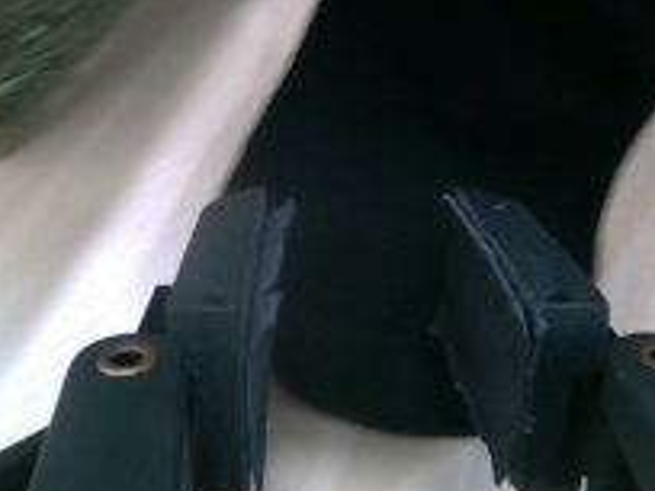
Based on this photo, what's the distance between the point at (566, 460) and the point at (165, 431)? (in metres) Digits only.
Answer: 0.045
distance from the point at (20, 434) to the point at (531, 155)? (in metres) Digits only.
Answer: 0.114
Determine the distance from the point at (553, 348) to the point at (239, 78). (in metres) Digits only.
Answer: 0.116
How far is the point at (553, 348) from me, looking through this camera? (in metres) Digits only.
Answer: 0.075
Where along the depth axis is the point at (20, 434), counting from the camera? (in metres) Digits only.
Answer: 0.119
